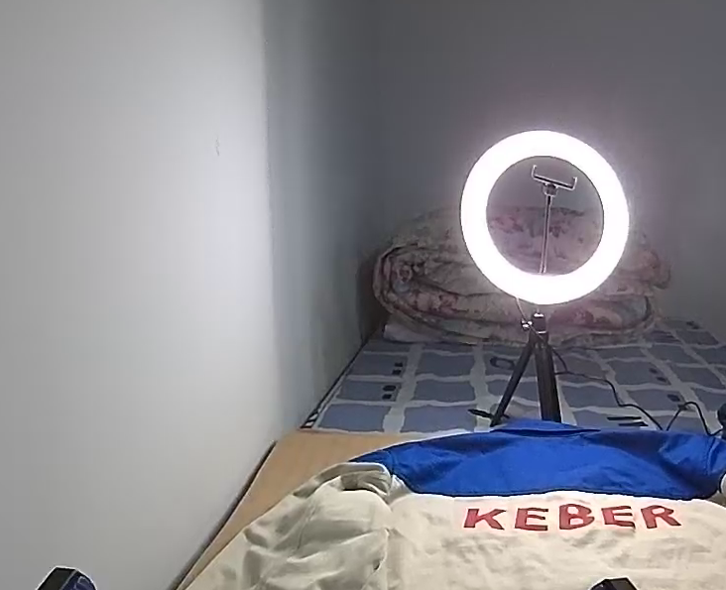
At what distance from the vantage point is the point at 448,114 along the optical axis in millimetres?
1975

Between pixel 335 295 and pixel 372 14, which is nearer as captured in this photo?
pixel 335 295

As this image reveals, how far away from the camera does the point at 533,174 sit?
92.1 centimetres

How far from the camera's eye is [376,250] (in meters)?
1.774

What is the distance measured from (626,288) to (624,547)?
99.3 cm

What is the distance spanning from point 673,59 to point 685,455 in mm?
1611

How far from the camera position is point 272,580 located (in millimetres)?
539

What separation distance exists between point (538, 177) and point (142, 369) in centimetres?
65.7

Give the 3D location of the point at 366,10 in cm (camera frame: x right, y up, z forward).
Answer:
(2.0, 91.6, 180.0)

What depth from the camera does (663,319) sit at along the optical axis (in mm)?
1805

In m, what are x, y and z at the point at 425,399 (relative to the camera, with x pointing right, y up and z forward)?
(0.121, -0.197, 1.153)

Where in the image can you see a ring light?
(545, 219)

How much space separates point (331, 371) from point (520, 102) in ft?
3.927

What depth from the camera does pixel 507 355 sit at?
1405 mm

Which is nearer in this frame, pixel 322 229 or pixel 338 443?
pixel 338 443

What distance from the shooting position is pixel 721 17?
172.0cm

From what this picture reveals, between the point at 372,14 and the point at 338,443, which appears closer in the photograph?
the point at 338,443

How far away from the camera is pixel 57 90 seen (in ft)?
1.431
